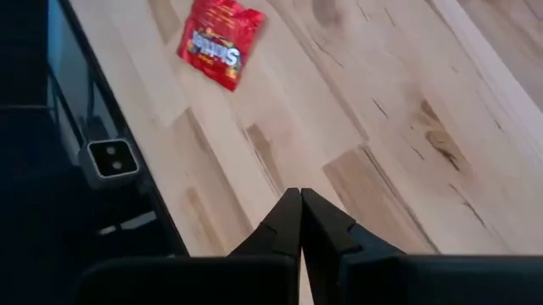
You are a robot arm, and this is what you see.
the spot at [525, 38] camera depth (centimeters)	16
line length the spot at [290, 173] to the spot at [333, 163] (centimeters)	4
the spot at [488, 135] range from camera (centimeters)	17
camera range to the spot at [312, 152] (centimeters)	22
